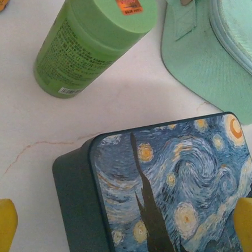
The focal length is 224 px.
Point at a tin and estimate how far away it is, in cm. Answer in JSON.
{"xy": [177, 190], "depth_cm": 15.2}
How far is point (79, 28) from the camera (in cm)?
12.5
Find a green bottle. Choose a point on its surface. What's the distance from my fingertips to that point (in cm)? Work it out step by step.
Where the fingertips would meet: pixel (124, 210), depth: about 9.4 cm
Green bottle: pixel (91, 39), depth: about 12.7 cm
Forward = object depth - fingertip depth = 12.7 - 9.4 = 3.3 cm
Right of the fingertips: about -1.8 cm
Down from the fingertips: about -8.5 cm
Distance = sqrt(forward^2 + right^2 + down^2) = sqrt(3.3^2 + (-1.8)^2 + (-8.5)^2) = 9.3 cm
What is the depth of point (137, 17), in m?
0.124
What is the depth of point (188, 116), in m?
0.299
